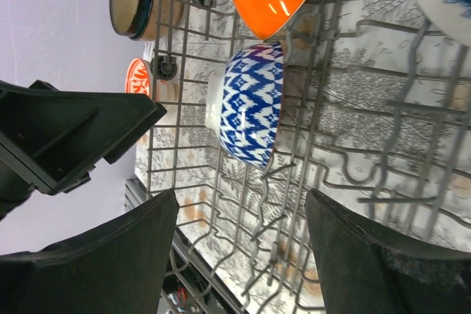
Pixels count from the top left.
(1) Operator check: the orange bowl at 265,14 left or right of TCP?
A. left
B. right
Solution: B
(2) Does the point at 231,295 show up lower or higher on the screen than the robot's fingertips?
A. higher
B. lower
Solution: B
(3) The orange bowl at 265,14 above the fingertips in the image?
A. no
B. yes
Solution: B
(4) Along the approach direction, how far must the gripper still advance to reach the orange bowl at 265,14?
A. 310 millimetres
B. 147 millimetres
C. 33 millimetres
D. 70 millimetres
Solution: B
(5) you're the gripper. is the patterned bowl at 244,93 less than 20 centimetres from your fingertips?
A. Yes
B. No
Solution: A
